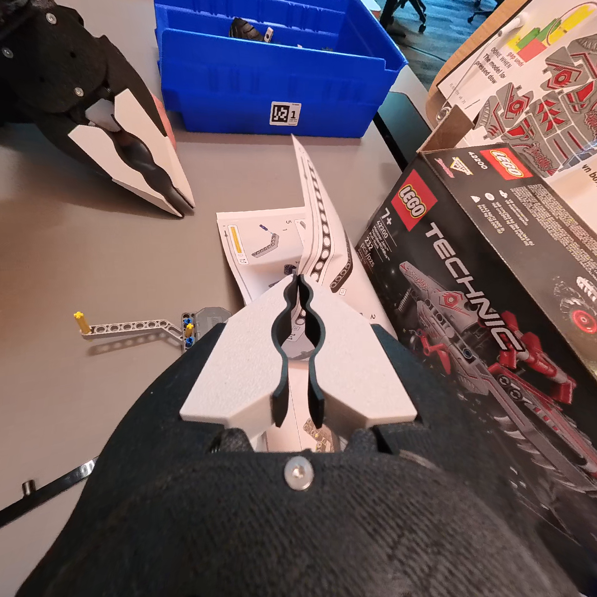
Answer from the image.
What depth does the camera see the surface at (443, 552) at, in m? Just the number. 0.040
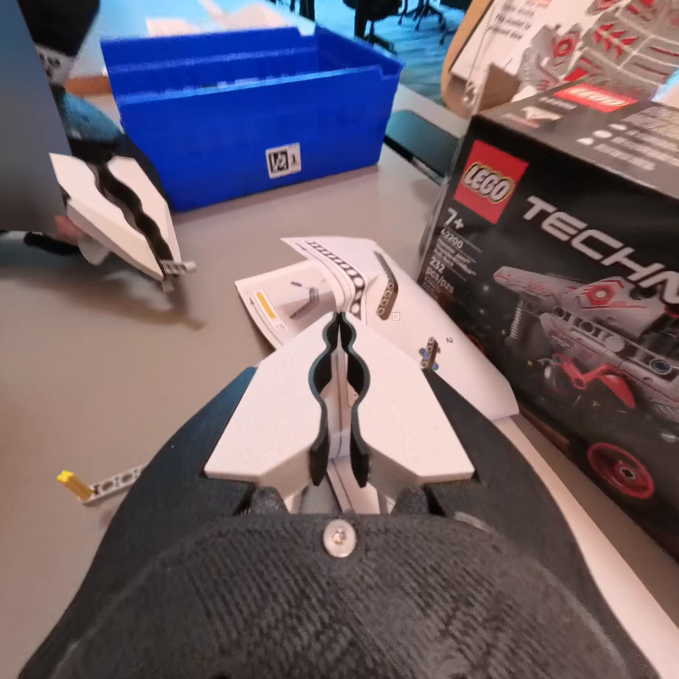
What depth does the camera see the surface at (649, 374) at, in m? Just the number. 0.122
